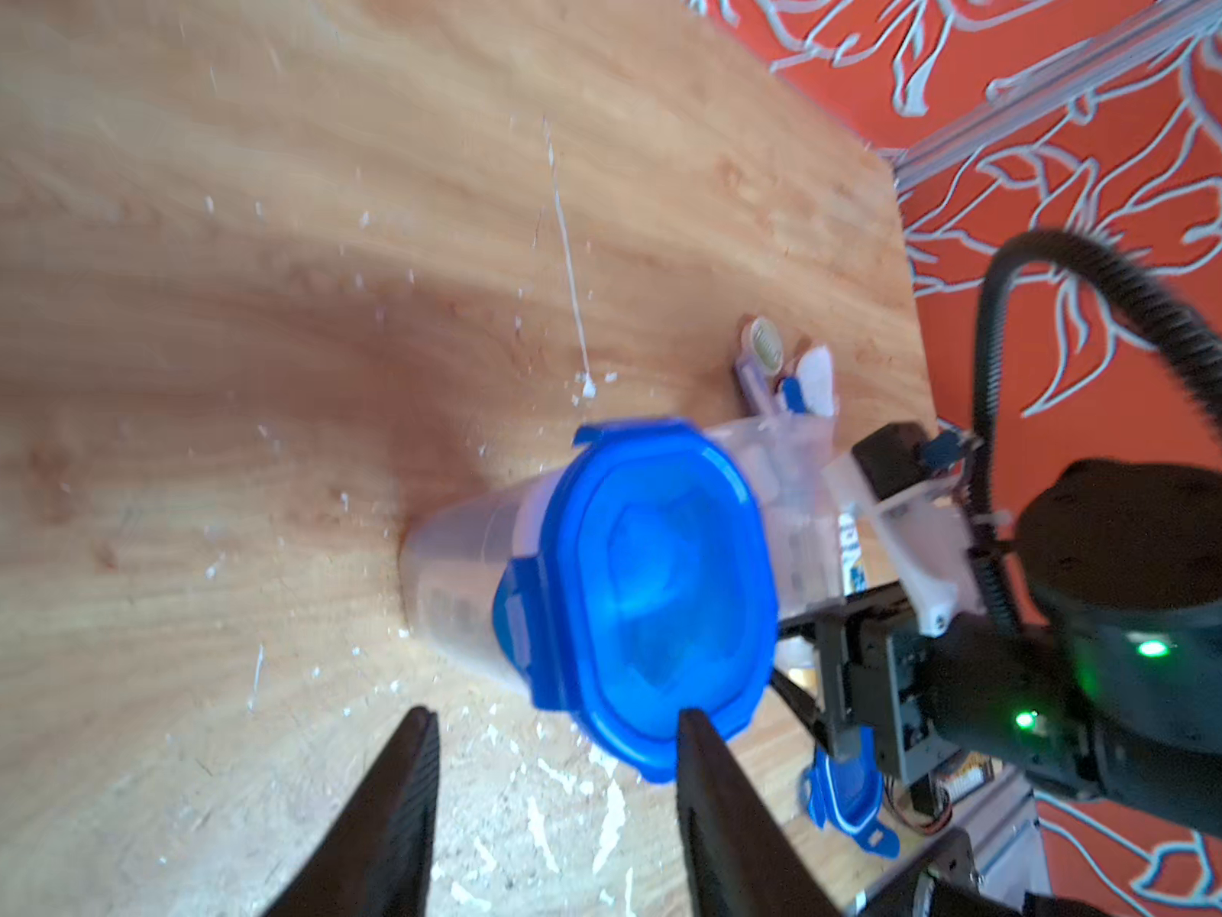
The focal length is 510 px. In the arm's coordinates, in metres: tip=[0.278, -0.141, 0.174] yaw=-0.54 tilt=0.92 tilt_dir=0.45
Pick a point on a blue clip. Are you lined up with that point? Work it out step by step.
Blue clip: pixel (513, 614)
Where the gripper would land if lowered vertically: (351, 652)
Error right in the picture ≈ 0.008 m
Error up in the picture ≈ 0.019 m
Picture right, in the arm's axes = (cos(yaw), sin(yaw)) = (cos(-0.54), sin(-0.54)) = (0.858, -0.514)
Picture up, in the arm's axes = (-sin(yaw), cos(yaw)) = (0.514, 0.858)
Move = error right × picture right + error up × picture up = 0.008 × (0.858, -0.514) + 0.019 × (0.514, 0.858) = (0.017, 0.012) m
New position = tip + move = (0.278, -0.141) + (0.017, 0.012) = (0.295, -0.129) m
Length of the move = √(0.017² + 0.012²) = 0.021 m
Lined up (within 0.02 m)? 0.021 ≥ 0.02, so no
